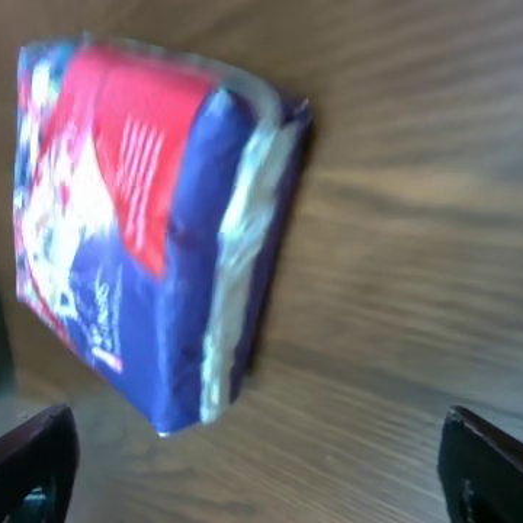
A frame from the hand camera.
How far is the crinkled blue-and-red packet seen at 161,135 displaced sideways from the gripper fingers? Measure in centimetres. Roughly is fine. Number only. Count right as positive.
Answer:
-3
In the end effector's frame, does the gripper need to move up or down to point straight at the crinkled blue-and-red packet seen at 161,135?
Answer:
up
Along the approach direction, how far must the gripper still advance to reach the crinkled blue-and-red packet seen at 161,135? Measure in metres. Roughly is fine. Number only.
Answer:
0.07
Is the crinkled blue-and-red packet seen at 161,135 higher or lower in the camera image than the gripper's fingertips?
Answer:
higher
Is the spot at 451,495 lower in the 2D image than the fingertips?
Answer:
yes
